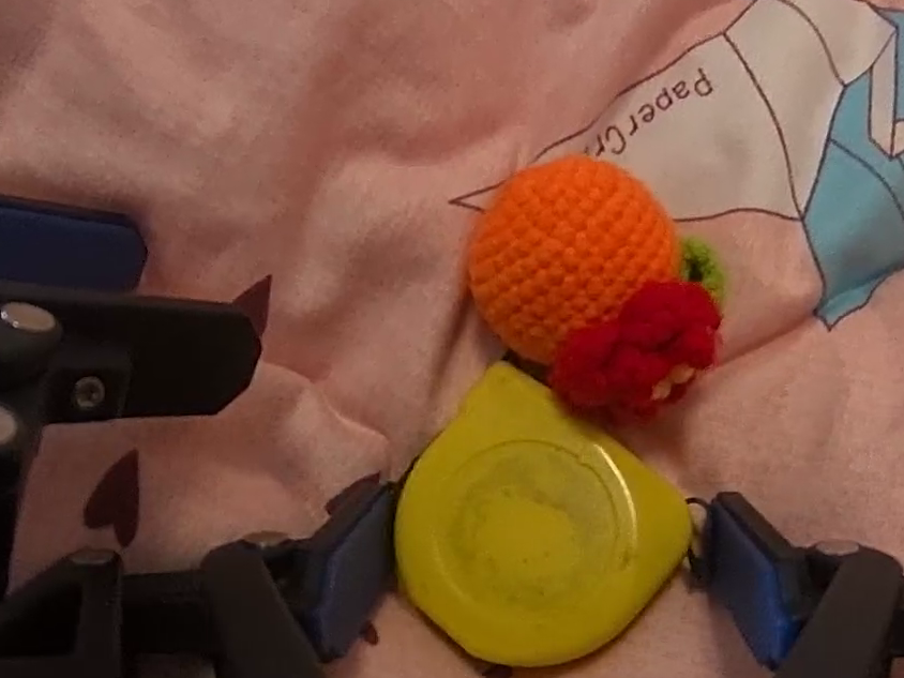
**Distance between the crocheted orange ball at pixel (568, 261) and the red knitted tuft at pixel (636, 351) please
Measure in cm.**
Estimated: 1.7 cm.

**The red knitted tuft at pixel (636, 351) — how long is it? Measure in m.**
around 0.028 m

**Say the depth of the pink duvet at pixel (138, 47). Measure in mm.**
About 117 mm.

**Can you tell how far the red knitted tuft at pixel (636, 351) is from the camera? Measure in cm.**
The red knitted tuft at pixel (636, 351) sits about 12.3 cm away.

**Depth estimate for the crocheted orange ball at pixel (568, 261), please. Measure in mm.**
Somewhere near 124 mm.

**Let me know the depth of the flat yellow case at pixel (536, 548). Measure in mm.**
Its depth is about 116 mm.

